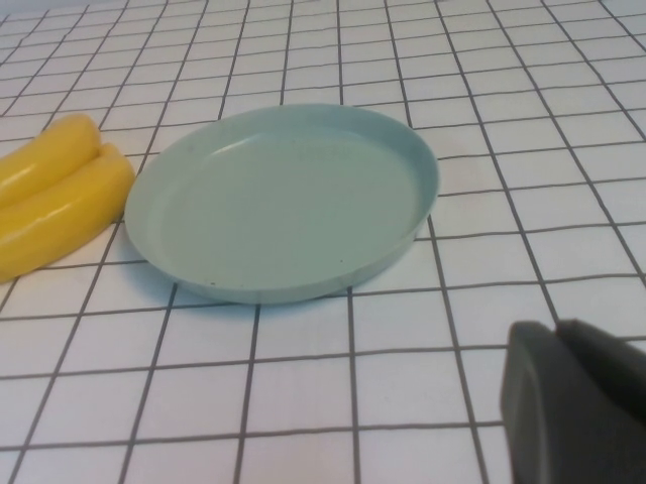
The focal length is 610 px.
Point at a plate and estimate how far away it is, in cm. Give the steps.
Location: (284, 204)
Opposite edges: (127, 204), (431, 204)
Size in the image = 431 − 127 = 304 px
Physical size ≈ 18.6 cm
Distance from the camera = focal length × physical size / size in the image = 610 × 18.6 / 304 = 37.3 cm
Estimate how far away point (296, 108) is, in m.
0.450
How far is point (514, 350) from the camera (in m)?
0.116
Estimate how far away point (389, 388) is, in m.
0.275
